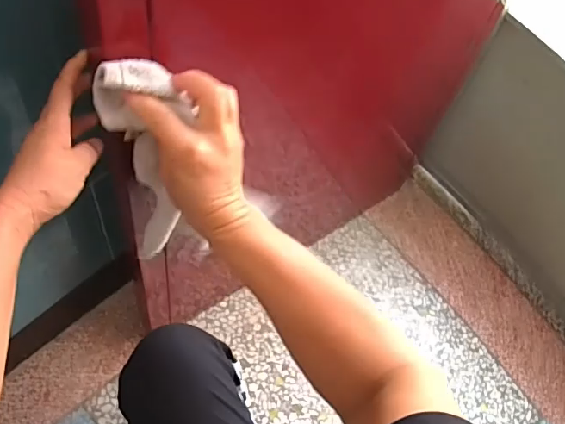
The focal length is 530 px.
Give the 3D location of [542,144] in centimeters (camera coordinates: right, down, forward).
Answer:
(50.8, -14.5, 93.7)

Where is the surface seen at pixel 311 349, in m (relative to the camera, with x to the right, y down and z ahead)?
(0.023, 0.101, 0.387)

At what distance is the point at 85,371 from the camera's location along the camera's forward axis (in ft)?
2.967

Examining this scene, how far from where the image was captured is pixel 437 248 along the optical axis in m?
1.139

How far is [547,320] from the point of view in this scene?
1089 millimetres

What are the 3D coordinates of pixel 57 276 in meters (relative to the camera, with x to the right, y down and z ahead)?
(-0.434, 0.120, 0.954)

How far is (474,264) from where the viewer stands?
113.3 centimetres

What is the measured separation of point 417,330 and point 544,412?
0.354 m

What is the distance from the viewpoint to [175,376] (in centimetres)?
50.4

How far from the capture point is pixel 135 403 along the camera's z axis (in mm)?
518

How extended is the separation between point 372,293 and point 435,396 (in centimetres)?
73.1

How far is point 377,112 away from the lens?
113.0 centimetres

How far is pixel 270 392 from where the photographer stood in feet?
3.060

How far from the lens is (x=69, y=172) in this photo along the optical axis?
1.182ft
